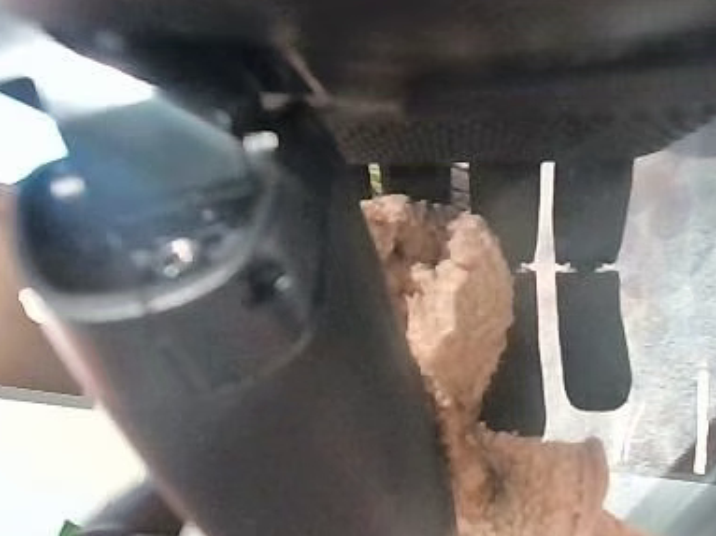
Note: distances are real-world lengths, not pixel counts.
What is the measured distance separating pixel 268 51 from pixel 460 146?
2.9 centimetres

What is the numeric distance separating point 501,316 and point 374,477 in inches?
1.14

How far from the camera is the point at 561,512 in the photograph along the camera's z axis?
3.01 inches

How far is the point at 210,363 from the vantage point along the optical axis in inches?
2.23

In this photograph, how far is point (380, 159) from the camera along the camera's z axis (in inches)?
3.15

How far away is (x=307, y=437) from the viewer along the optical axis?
2.46 inches

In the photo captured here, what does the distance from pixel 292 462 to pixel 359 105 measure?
0.04 m

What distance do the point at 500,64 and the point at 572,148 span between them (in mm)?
24

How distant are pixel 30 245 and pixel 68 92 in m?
0.01

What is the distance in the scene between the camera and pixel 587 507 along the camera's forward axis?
7.7cm

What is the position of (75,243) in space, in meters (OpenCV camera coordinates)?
(-0.026, -0.002, 0.060)

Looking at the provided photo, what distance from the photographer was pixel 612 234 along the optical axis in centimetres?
11.2

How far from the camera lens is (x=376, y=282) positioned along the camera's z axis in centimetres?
6.6

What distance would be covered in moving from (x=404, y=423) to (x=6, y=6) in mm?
56

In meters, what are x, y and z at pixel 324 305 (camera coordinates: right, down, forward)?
(-0.003, 0.004, 0.059)

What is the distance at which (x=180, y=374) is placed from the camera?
0.187ft

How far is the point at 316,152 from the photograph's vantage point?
0.202 ft

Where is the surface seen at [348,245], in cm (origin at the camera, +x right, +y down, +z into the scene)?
(-0.1, -0.2, 6.2)
